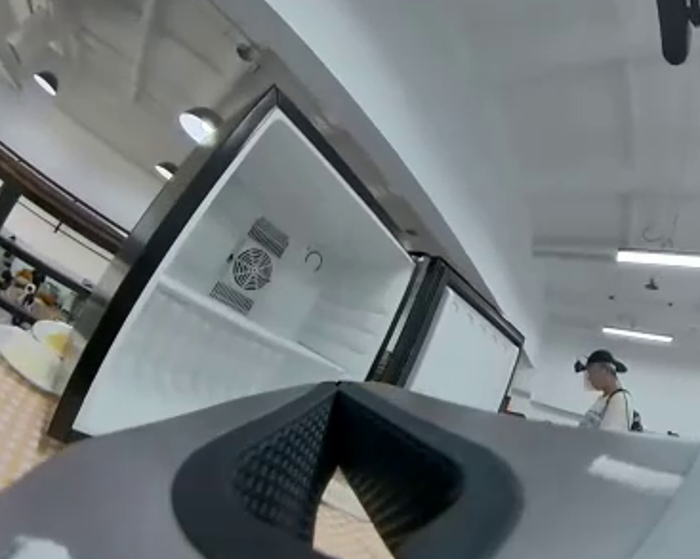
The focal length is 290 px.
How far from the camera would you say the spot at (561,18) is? Around 1.383 meters.
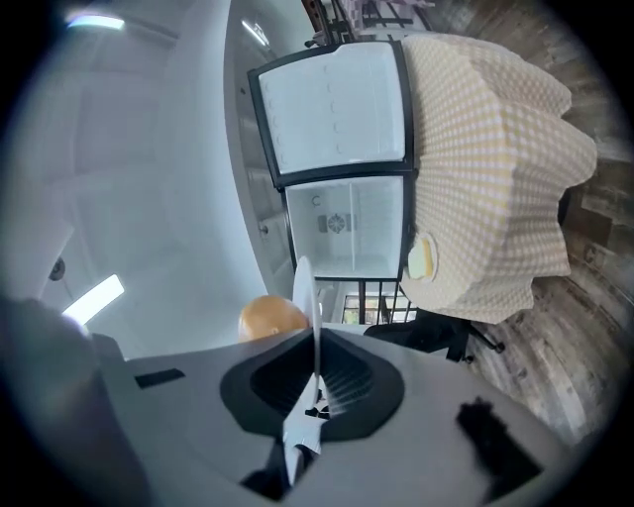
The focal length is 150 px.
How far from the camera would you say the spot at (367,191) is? Around 0.647 meters.
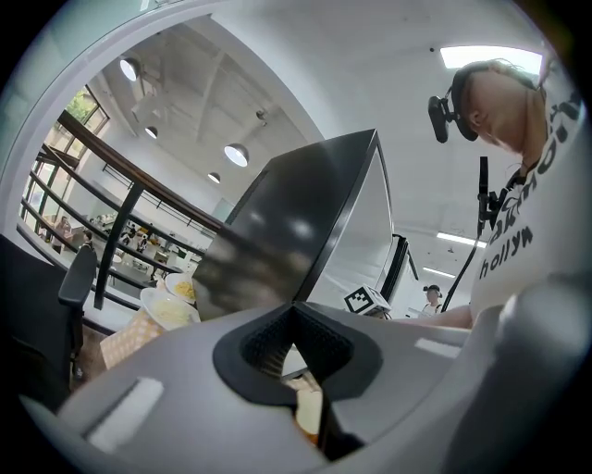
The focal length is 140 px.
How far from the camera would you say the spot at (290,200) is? Around 0.223 meters.
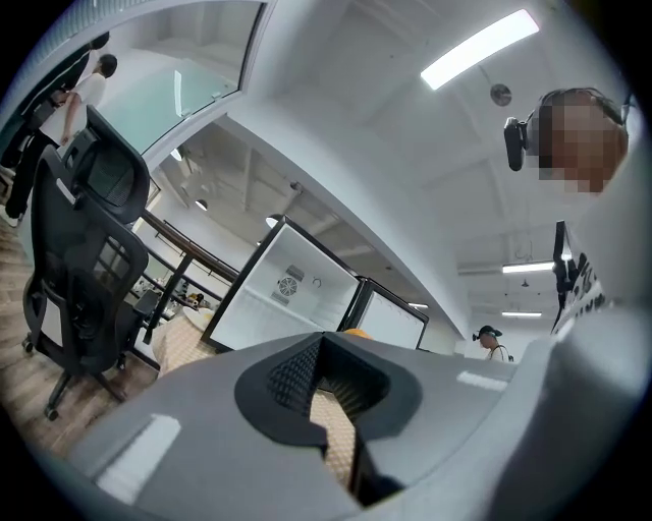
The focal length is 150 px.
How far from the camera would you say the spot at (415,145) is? Around 1.847 meters.
